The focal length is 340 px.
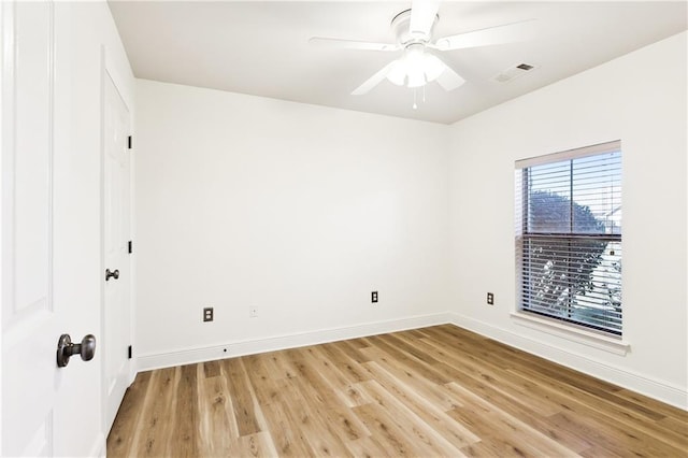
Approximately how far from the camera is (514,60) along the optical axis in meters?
2.57

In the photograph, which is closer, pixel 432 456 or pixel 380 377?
pixel 432 456

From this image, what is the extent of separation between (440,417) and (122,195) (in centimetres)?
260

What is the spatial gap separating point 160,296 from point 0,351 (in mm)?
2677

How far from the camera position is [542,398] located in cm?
236

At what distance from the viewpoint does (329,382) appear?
2617mm

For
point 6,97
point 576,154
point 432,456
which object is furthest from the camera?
point 576,154

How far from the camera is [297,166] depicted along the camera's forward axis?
343cm

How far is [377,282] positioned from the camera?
383 cm

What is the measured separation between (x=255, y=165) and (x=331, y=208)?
35.1 inches

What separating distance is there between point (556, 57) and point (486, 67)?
19.1 inches

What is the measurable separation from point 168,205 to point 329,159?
161 cm

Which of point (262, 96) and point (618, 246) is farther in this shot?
point (262, 96)

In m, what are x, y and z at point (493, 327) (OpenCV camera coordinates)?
(1.60, 1.05, 3.59)

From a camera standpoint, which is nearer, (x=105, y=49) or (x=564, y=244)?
(x=105, y=49)

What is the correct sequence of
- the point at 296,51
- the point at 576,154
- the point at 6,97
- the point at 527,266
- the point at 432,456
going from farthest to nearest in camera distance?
the point at 527,266 > the point at 576,154 > the point at 296,51 > the point at 432,456 > the point at 6,97

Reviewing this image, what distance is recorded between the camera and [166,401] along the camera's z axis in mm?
2330

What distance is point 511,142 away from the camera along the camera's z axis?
11.2 ft

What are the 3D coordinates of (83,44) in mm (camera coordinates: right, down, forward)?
(-1149, -813, 1489)

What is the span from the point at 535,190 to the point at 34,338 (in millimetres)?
3667

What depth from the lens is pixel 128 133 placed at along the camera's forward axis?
2.56m

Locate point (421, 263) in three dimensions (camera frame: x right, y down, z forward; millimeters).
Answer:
(941, 422, 4078)

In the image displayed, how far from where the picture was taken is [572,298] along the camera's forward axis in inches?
116
